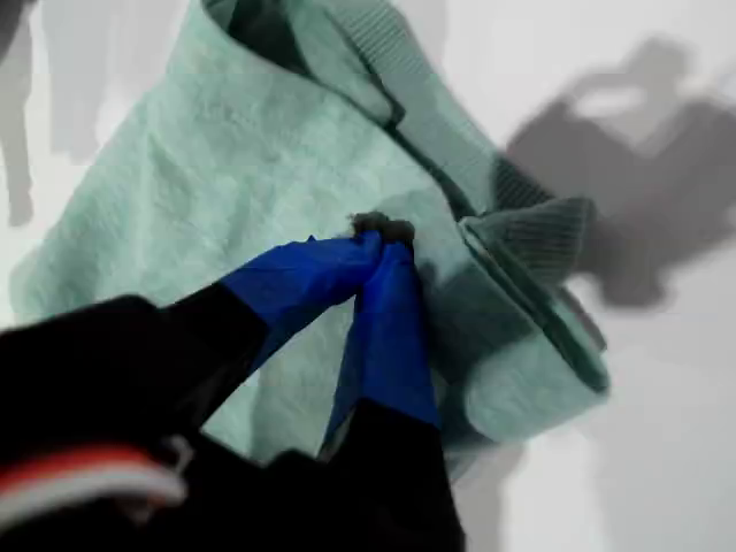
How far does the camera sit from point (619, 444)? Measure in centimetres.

16.4

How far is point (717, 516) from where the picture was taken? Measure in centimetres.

15.4

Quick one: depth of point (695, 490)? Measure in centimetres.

15.7

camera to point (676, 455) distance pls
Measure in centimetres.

15.8

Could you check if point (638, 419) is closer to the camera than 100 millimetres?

no

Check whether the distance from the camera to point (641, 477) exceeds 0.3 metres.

no

